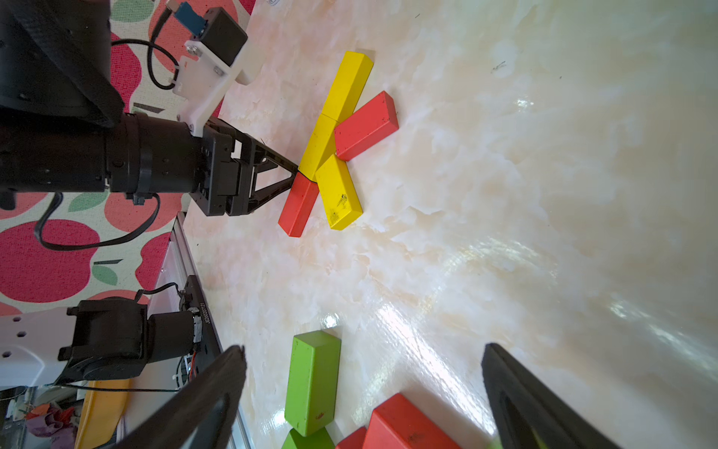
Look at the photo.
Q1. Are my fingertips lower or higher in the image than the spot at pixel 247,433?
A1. In the image, the fingertips appear higher than the spot at pixel 247,433.

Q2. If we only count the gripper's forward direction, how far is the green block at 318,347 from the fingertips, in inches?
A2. The green block at 318,347: 2.9 inches.

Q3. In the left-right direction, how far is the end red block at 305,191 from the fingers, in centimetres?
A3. 5.9 centimetres to the left, approximately.

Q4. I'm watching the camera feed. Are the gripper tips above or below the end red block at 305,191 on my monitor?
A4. In the photo, the gripper tips are below the end red block at 305,191.

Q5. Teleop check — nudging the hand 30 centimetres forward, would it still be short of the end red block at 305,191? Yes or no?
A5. No.

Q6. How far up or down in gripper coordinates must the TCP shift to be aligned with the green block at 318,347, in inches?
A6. It's 3.4 inches down in the gripper's frame.

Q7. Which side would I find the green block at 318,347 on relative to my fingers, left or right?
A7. Left.

